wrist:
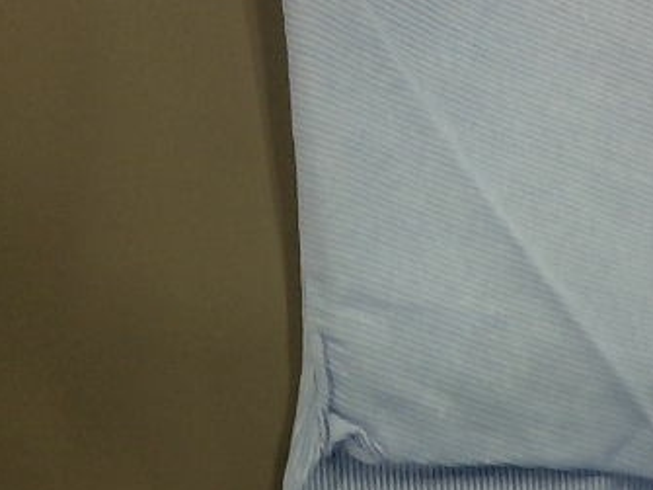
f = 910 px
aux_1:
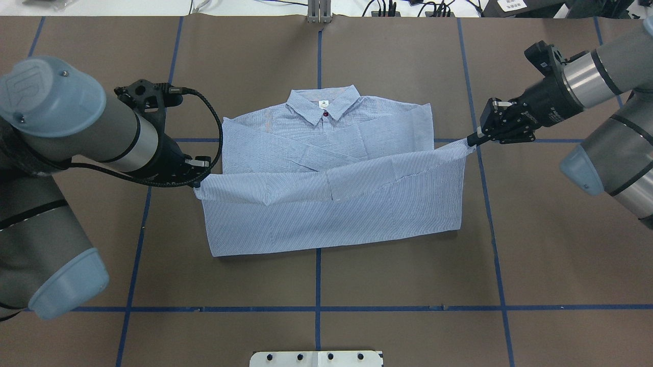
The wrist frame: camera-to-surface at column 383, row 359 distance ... 34.4cm.
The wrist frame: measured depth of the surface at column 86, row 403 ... 33.7cm.
